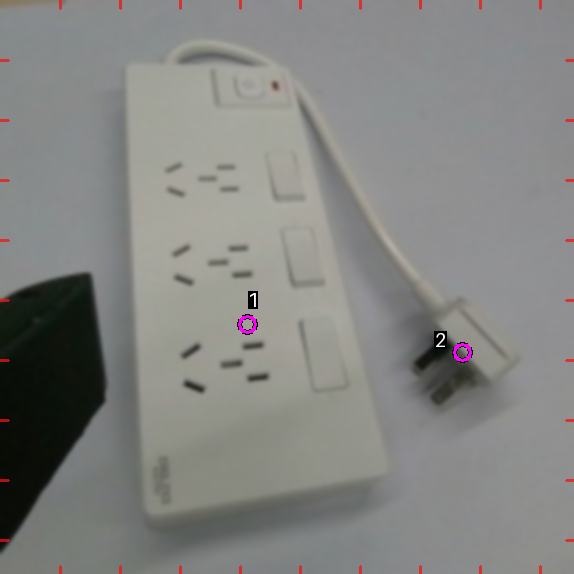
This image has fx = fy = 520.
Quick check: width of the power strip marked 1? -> 8.2 cm.
